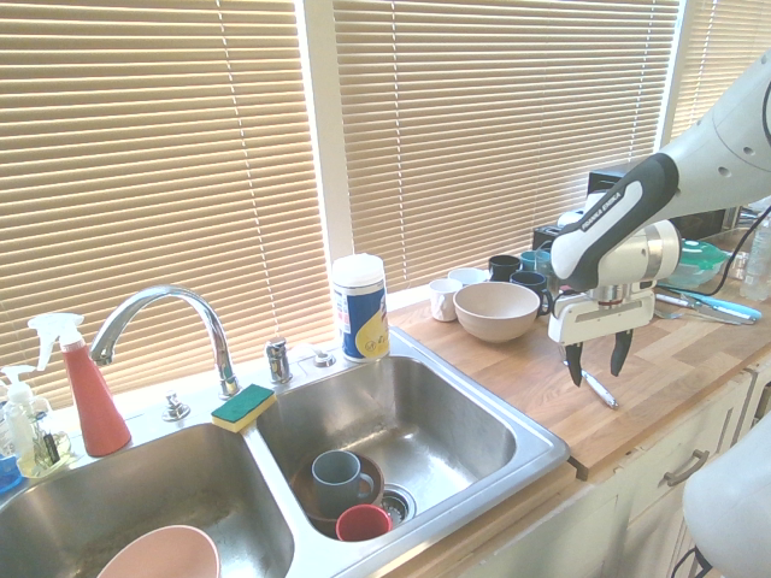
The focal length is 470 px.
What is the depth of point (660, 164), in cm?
51.0
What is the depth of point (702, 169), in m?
0.482
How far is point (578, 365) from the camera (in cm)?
83.8
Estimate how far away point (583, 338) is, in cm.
81.4
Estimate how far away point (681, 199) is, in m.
0.506
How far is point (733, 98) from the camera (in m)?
0.441
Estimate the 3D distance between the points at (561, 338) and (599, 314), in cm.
8.0
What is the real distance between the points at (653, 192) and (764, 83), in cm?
13.4
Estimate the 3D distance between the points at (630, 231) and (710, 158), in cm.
11.8
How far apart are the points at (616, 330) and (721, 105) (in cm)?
45.6
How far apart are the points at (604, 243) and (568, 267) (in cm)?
7.6
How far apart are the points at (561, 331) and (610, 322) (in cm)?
9.7
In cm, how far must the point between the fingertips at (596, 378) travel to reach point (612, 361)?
4.5
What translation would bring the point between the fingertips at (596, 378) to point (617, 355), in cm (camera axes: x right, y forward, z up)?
3.4, -0.7, 4.3
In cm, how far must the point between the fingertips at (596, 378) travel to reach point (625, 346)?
7.9
